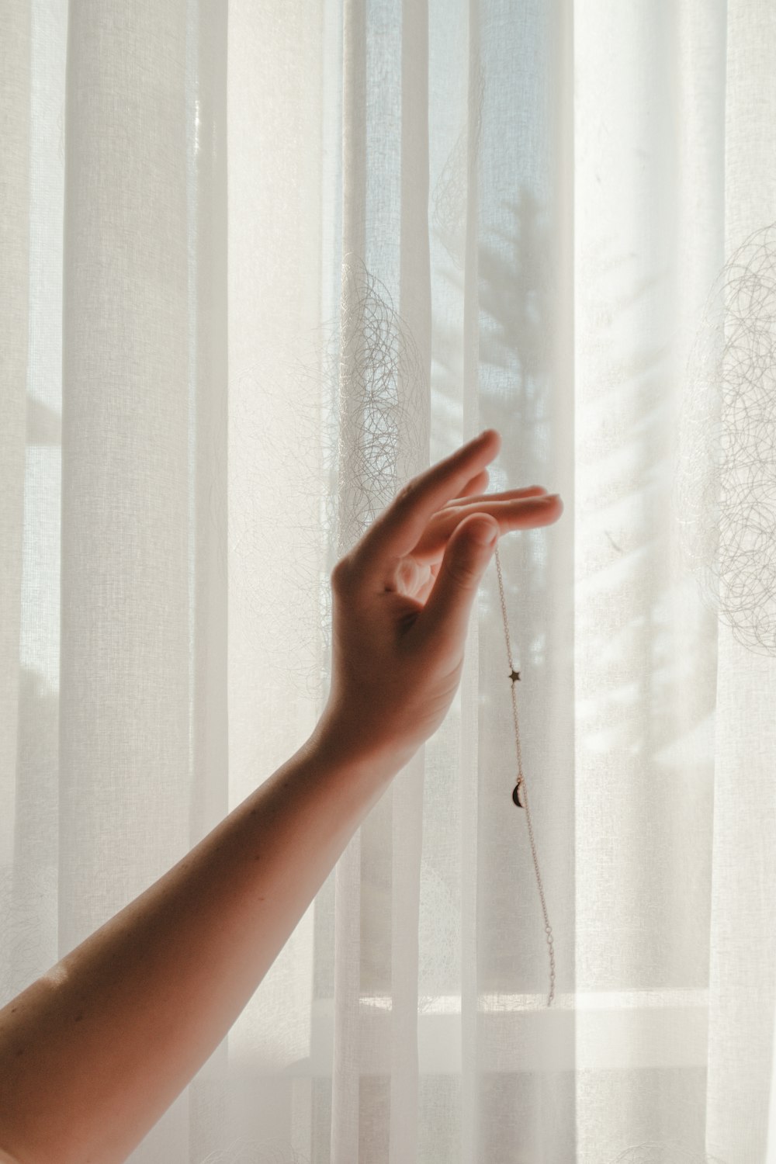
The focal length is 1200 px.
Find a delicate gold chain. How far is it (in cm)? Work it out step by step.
Position in the image: (524, 784)
Edges: (496, 546), (552, 1003)
Size in pixels = √((552 − 496)² + (1003 − 546)²) = 460 px
Actual size ≈ 20.0 cm
Distance = focal length × actual size / size in pixels = 1200 × 20.0 / 460 = 52.2 cm
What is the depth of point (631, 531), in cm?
53.7
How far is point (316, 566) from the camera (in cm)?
54.9
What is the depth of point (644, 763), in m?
0.537
